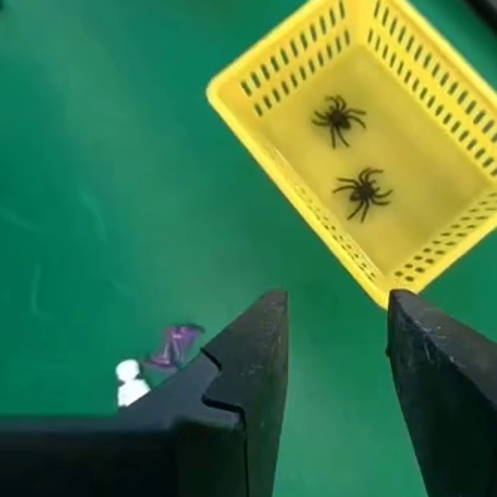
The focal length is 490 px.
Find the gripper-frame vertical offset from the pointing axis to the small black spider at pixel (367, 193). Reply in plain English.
The gripper's vertical error to the small black spider at pixel (367, 193), expressed in its own frame, is 25 millimeters down.
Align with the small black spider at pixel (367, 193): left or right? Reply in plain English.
To reach the small black spider at pixel (367, 193), the hand has to go right.
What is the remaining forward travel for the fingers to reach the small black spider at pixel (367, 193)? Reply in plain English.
The approach-axis offset between the TCP and the small black spider at pixel (367, 193) is 192 millimeters.
